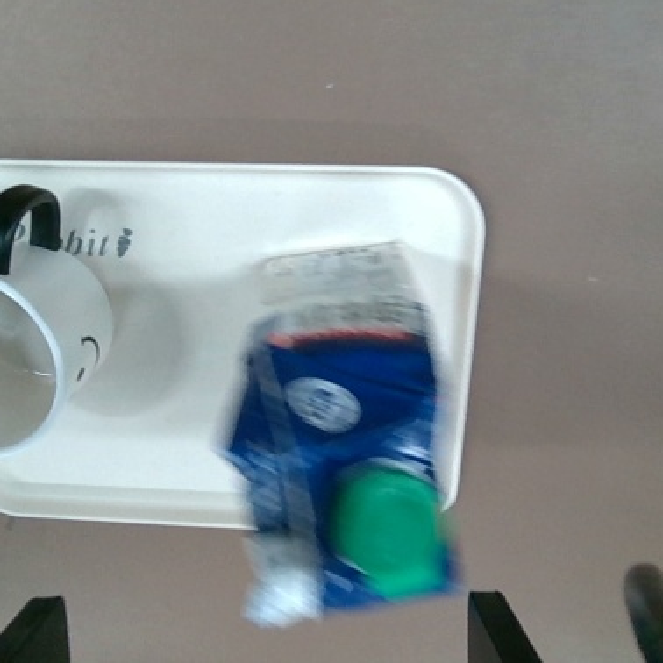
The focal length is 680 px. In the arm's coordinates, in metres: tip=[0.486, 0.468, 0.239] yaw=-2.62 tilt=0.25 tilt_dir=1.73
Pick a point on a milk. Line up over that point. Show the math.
Milk: at (339, 453)
Spot straight below the gripper: (296, 464)
Offset right in the image: about 0.014 m
Offset up in the image: about 0.004 m
Image right, in the arm's axes = (cos(yaw), sin(yaw)) = (cos(-2.62), sin(-2.62)) = (-0.867, -0.498)
Image up, in the arm's axes = (-sin(yaw), cos(yaw)) = (0.498, -0.867)
Move = offset right * image right + offset up * image up = 0.014 * (-0.867, -0.498) + 0.004 * (0.498, -0.867) = (-0.010, -0.010) m
New position = tip + move = (0.486, 0.468) + (-0.010, -0.010) = (0.476, 0.458) m
Length of the move = sqrt((-0.010)^2 + (-0.010)^2) = 0.014 m
Lined up already (within 0.02 m)? 0.014 < 0.02, so yes
